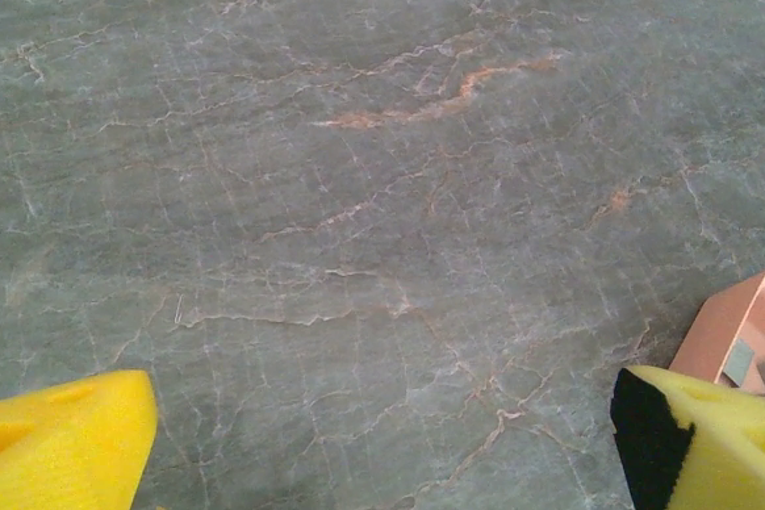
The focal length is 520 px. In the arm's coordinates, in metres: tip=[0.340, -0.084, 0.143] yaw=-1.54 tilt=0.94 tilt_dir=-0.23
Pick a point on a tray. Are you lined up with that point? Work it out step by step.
Tray: pixel (730, 322)
Where the gripper would land if lowered straight down: (275, 424)
Offset right in the image ≈ 0.212 m
Offset up in the image ≈ 0.046 m
Image right, in the arm's axes = (cos(yaw), sin(yaw)) = (cos(-1.54), sin(-1.54)) = (0.031, -1.000)
Image up, in the arm's axes = (-sin(yaw), cos(yaw)) = (1.000, 0.031)
Move = offset right · image right + offset up · image up = 0.212 · (0.031, -1.000) + 0.046 · (1.000, 0.031) = (0.053, -0.211) m
New position = tip + move = (0.340, -0.084) + (0.053, -0.211) = (0.393, -0.295) m
Distance to move = √(0.053² + (-0.211)²) = 0.218 m
Lined up (within 0.02 m)? 0.218 ≥ 0.02, so no
